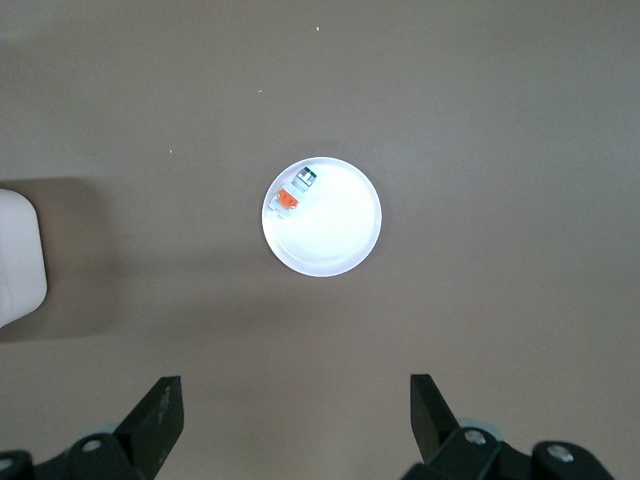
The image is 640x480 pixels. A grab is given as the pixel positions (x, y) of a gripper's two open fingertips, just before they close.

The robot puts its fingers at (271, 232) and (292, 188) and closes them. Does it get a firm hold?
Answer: No

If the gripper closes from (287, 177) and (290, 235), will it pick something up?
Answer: No

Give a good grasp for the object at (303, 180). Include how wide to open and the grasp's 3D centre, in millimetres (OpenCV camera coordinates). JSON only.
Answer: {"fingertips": [[258, 231], [280, 226]], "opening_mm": 35, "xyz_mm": [-82, -19, 609]}

